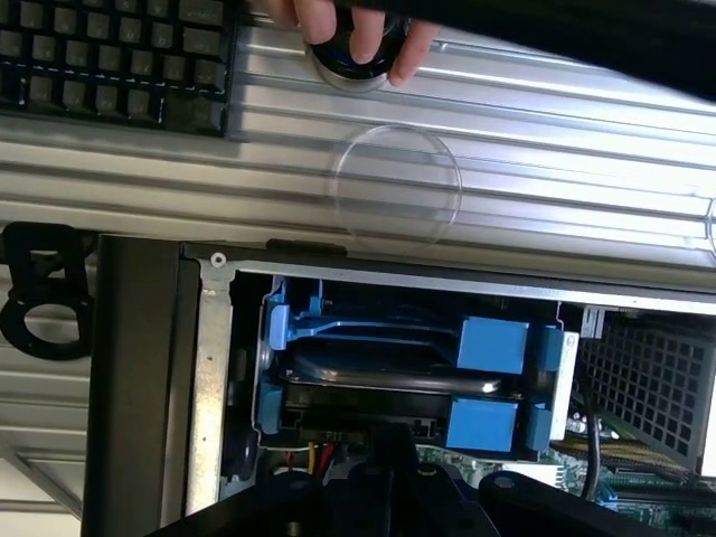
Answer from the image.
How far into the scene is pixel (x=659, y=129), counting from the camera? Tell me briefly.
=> Close to 33.9 cm.
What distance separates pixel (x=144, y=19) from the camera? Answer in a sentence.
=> The depth is 27.3 cm.
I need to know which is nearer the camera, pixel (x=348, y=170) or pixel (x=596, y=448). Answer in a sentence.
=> Pixel (x=596, y=448) is nearer.
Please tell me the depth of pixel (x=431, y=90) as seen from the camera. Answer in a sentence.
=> The depth is 32.3 cm.
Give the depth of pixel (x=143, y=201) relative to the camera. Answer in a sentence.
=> I'd estimate 31.1 cm.
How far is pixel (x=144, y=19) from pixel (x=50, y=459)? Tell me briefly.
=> Looks like 31.5 cm.
